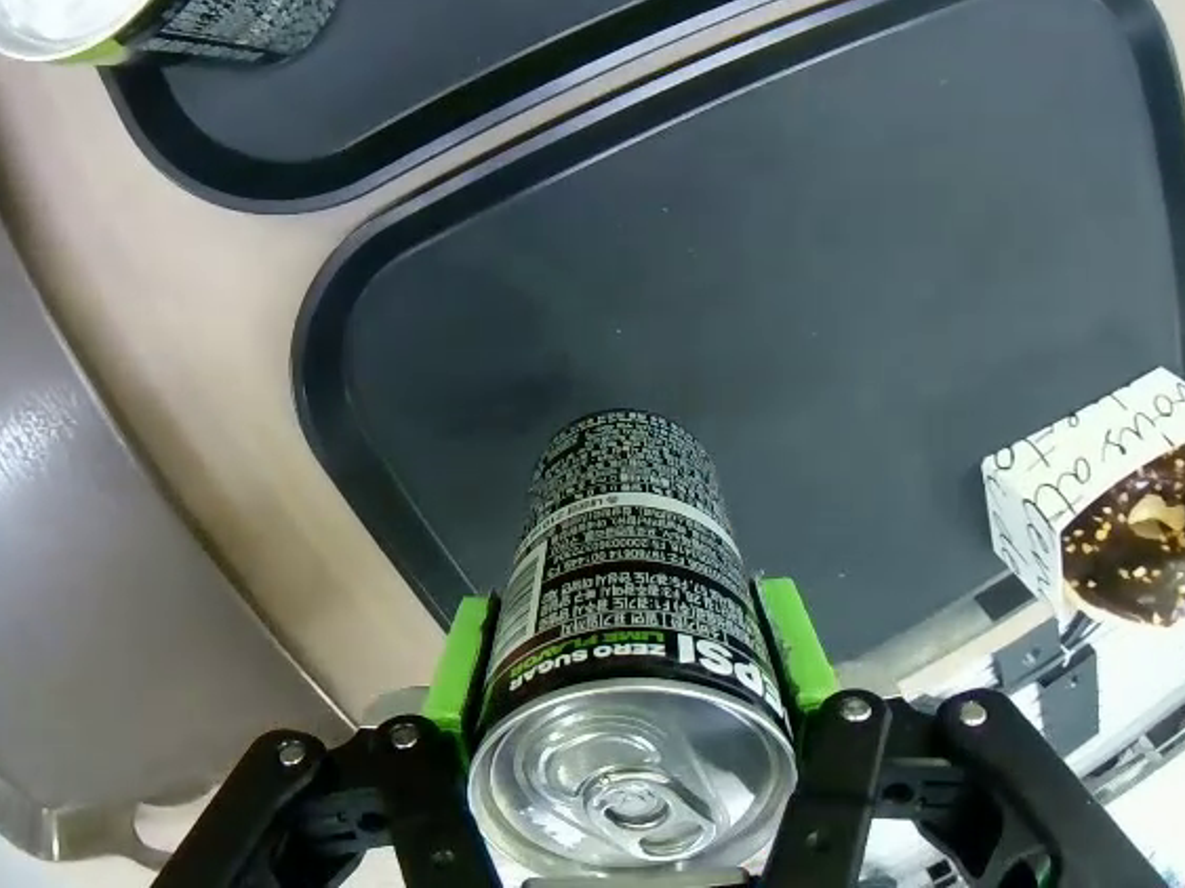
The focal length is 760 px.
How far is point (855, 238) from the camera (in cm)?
23.9
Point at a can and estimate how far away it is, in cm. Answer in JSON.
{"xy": [636, 745], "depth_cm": 9.6}
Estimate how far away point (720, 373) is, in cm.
25.2
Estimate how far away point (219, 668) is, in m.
0.271
